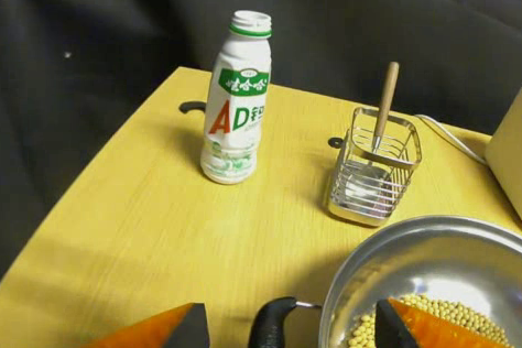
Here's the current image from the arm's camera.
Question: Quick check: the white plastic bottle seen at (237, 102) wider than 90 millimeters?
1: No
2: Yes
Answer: 1: No

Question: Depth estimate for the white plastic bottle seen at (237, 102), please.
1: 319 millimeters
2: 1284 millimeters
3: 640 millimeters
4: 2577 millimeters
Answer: 1: 319 millimeters

